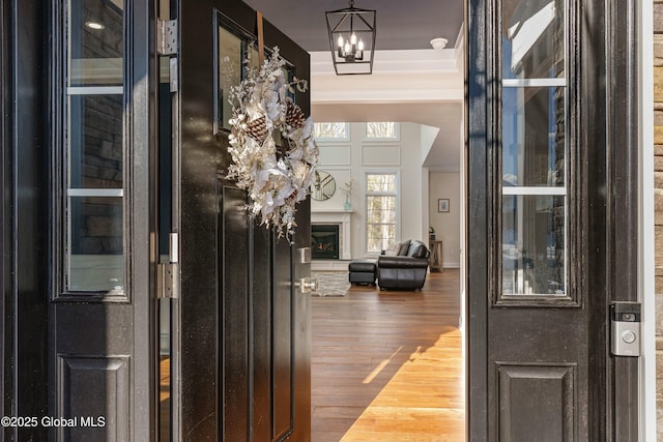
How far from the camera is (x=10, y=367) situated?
1.49 m

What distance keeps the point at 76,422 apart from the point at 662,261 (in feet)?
6.40

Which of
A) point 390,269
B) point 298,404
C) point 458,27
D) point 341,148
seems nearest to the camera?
point 298,404

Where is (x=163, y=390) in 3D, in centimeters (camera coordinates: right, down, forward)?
(-59, 59, 160)

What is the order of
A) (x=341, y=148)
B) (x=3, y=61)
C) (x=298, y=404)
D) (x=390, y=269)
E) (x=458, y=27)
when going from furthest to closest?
(x=341, y=148) > (x=390, y=269) > (x=458, y=27) > (x=298, y=404) > (x=3, y=61)

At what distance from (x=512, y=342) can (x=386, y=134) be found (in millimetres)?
10881

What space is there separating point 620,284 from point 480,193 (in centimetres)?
48

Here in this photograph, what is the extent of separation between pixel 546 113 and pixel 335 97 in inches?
132

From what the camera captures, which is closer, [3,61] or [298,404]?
[3,61]

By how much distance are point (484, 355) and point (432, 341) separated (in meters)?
3.50

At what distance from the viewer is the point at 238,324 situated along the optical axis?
1.91 metres

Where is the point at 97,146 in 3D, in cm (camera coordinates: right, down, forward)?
(-83, -27, 162)

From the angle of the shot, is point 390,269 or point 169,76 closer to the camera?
point 169,76

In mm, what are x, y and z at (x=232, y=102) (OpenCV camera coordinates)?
(-405, -483, 1863)

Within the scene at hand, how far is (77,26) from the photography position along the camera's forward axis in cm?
161

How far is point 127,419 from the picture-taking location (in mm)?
1565

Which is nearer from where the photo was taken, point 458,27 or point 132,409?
point 132,409

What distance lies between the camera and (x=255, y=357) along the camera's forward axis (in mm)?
2035

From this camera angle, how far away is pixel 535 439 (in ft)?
4.77

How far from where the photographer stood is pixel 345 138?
12023 millimetres

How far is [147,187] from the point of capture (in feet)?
5.08

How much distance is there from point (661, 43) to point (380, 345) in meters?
3.81

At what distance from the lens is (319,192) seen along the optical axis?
1196cm
